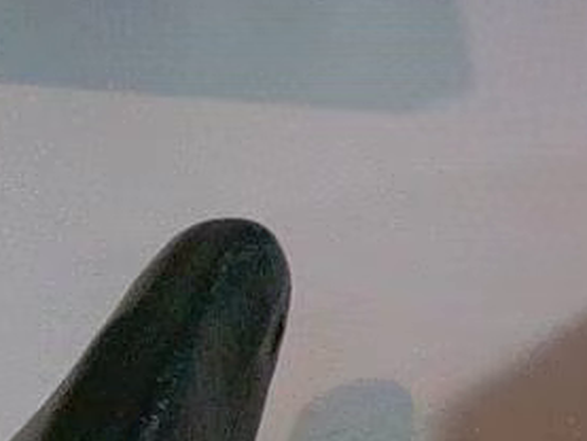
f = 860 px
what's the gap in depth from pixel 37,429 to pixel 338,157
Answer: 14.2 cm
Report the depth value at pixel 492,321.
Answer: 15.3 cm
Pick the nearer of pixel 37,302 and pixel 585,408.
Answer: Pixel 585,408
Need the farther of pixel 289,134 and pixel 433,259 from the camera.
Answer: Pixel 289,134
What's the distance between pixel 37,302 and pixel 492,321?
Answer: 8.0 cm
